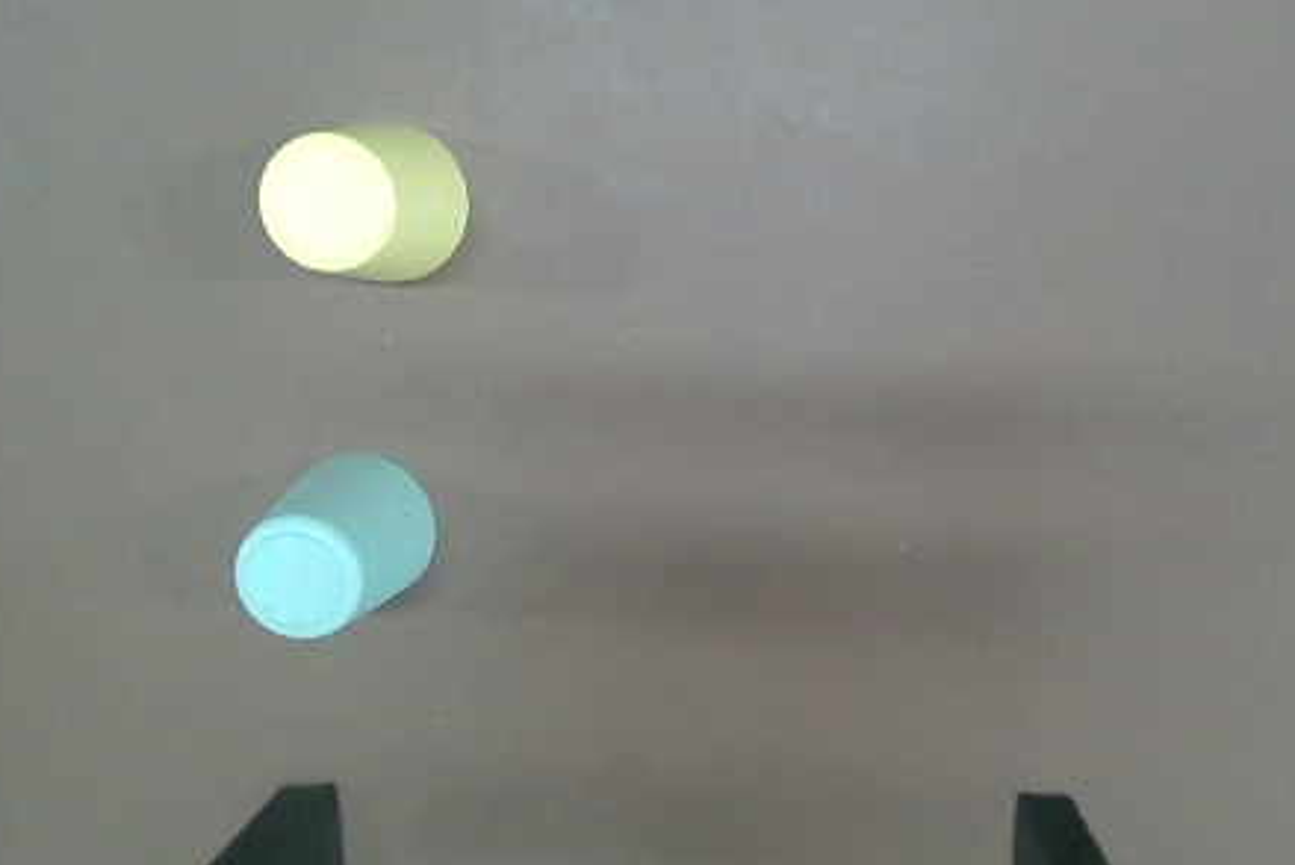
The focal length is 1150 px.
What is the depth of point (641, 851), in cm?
60.6
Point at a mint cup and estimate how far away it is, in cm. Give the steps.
Pixel: (349, 538)
Opposite edges: (247, 604), (421, 487)
Apparent size = √((421 − 247)² + (604 − 487)²) = 210 px
Real size ≈ 9.9 cm
Distance = focal length × real size ÷ apparent size = 1150 × 9.9 ÷ 210 = 54.2 cm
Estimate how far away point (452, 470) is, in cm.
57.1
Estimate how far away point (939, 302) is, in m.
0.556
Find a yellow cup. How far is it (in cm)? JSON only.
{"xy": [367, 205], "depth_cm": 46.8}
